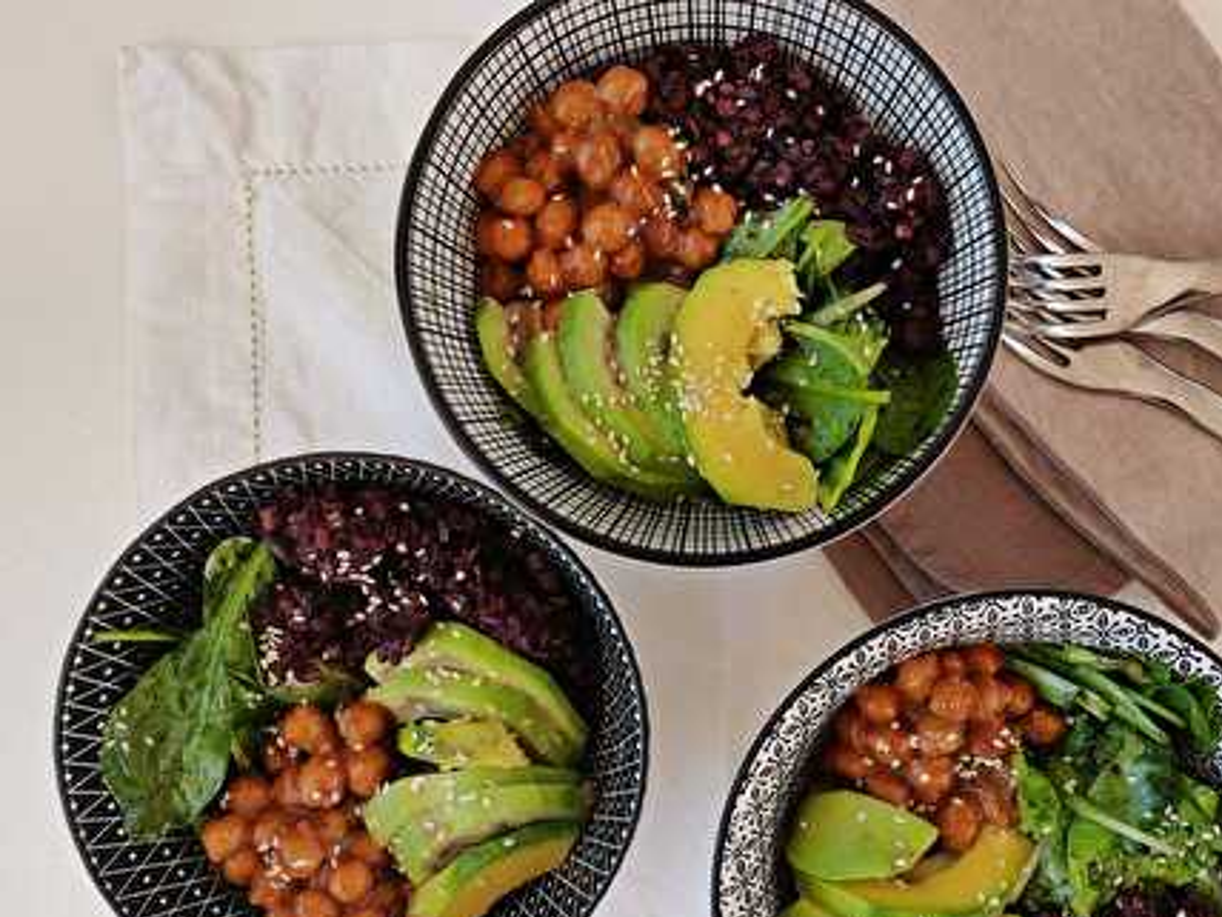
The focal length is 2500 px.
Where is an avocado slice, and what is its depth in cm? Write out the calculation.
Position in the image: (726, 375)
Endpoints: (723, 264), (755, 507)
Apparent size = sqrt((755 - 723)**2 + (507 - 264)**2) = 245 px
Physical size ~ 6.1 cm
Distance = focal length * physical size / apparent size = 2500 * 6.1 / 245 = 62.2 cm
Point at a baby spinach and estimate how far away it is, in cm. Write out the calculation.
Position in the image: (192, 704)
Endpoints: (135, 835), (261, 544)
Apparent size = sqrt((261 - 135)**2 + (835 - 544)**2) = 317 px
Physical size ~ 8.1 cm
Distance = focal length * physical size / apparent size = 2500 * 8.1 / 317 = 63.9 cm
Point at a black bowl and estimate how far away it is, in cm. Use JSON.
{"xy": [215, 907], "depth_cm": 65.3}
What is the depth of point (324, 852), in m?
0.647
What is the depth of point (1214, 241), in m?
0.677
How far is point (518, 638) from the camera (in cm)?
63.9
